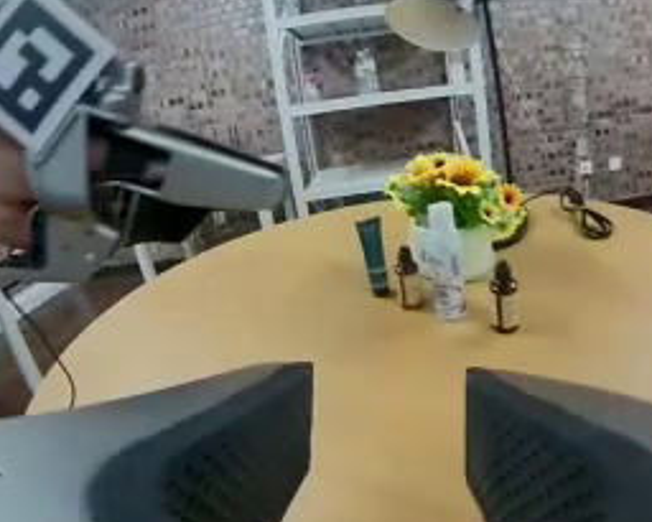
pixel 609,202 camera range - 2.281 meters.
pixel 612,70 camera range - 1.920 meters.
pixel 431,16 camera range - 0.512 meters.
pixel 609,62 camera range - 1.904 meters.
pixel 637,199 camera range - 2.235 meters.
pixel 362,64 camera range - 1.755 meters.
